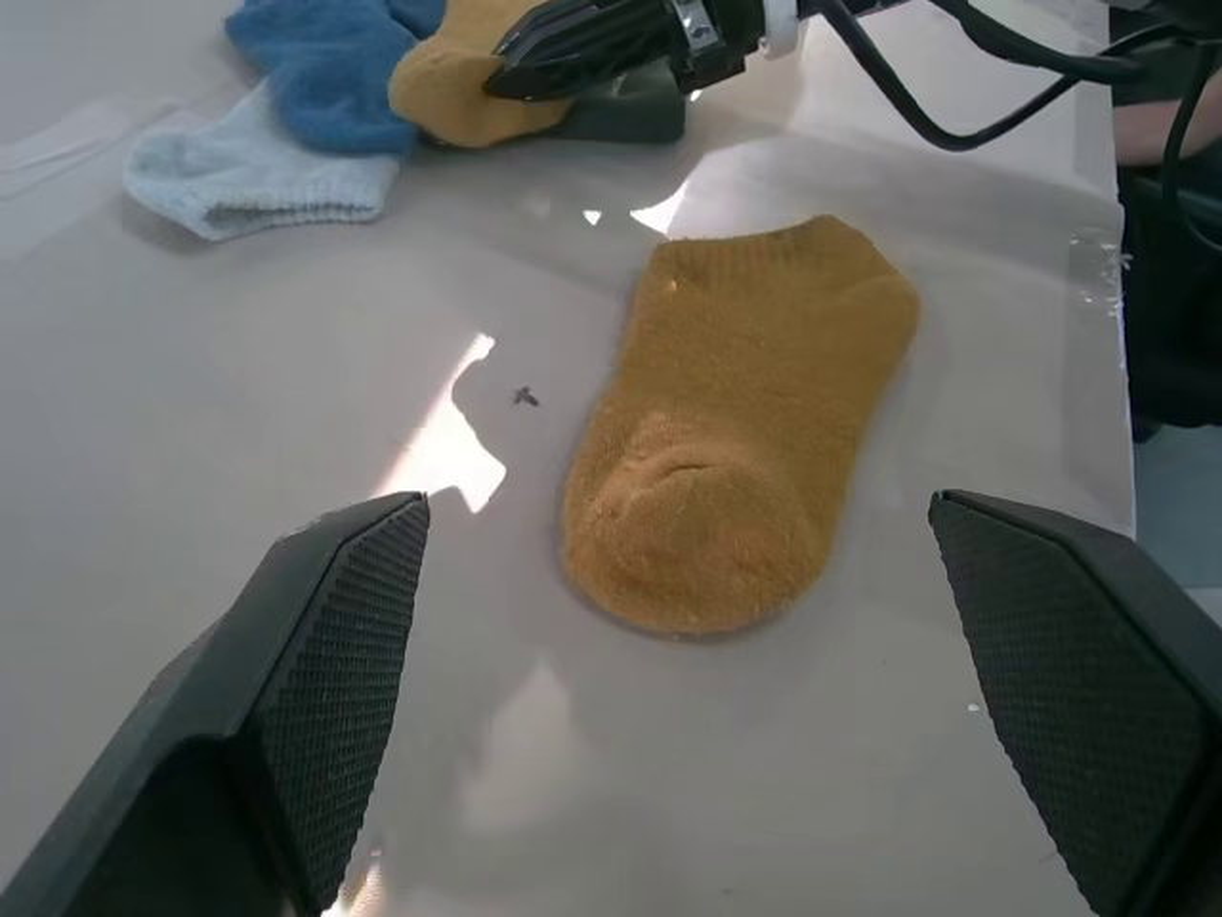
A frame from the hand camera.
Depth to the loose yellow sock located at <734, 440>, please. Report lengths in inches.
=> 8.3 inches
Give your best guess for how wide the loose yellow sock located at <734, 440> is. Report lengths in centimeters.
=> 7.7 centimeters
